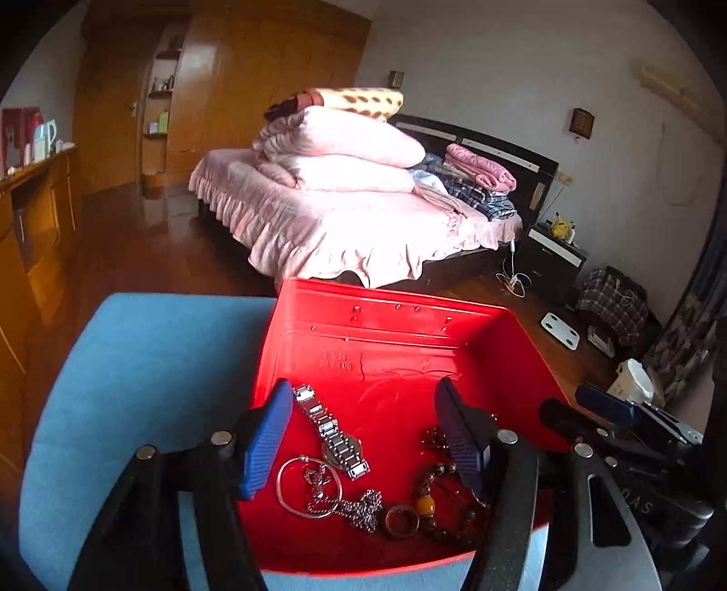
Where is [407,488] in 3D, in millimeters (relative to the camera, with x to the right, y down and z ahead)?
(33, 135, 177)

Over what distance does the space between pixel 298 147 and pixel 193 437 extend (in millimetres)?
957

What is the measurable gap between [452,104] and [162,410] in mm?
3069

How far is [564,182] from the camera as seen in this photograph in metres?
1.68

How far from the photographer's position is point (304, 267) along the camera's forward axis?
2.596 feet

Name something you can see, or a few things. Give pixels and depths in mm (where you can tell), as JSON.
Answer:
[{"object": "red box", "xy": [399, 318], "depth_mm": 289}, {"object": "brown ring", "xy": [401, 520]}, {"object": "blue-topped table", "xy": [136, 363], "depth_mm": 200}, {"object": "chain", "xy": [364, 512]}, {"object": "silver watch", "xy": [334, 436], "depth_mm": 195}]

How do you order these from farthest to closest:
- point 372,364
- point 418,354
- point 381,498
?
point 418,354 > point 372,364 > point 381,498

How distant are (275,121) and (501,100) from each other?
2148 mm

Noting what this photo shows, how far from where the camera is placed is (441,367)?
0.29 metres

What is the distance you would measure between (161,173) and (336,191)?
8.401 ft

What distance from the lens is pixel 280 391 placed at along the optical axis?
105 millimetres

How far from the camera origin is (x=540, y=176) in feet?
5.81

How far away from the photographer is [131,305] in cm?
25.2

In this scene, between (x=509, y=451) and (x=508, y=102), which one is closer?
(x=509, y=451)

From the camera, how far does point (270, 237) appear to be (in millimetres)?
912

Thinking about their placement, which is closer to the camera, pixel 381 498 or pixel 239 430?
pixel 239 430

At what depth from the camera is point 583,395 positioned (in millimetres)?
158

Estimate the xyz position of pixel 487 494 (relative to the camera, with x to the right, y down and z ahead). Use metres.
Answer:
(0.035, 0.053, 0.061)
